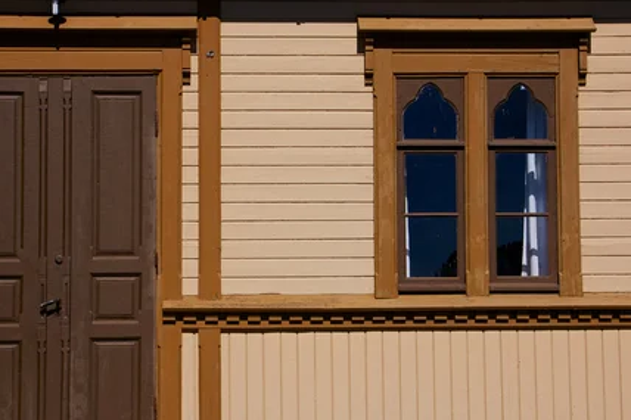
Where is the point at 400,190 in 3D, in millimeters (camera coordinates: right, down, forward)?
(551, -125, 6546)

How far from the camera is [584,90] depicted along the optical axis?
663cm

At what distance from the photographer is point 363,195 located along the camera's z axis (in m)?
6.51

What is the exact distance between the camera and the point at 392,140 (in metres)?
6.52

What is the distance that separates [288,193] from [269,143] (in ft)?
1.14

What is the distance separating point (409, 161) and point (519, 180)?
750mm

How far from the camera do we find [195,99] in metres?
6.52

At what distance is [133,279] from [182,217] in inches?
19.7

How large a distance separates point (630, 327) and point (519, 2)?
2.24m

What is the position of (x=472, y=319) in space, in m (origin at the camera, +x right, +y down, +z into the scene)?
(1.00, 0.70, 6.43)

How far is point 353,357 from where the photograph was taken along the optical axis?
6.43 m

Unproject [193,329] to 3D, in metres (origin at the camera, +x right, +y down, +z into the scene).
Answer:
(-0.77, 0.76, 6.39)

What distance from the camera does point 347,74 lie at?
6.58 m

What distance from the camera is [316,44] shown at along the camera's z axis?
6.59 metres

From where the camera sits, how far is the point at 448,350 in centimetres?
644

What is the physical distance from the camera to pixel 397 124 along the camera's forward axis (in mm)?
6559

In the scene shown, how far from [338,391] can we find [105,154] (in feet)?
6.99

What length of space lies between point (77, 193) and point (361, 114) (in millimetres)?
1900
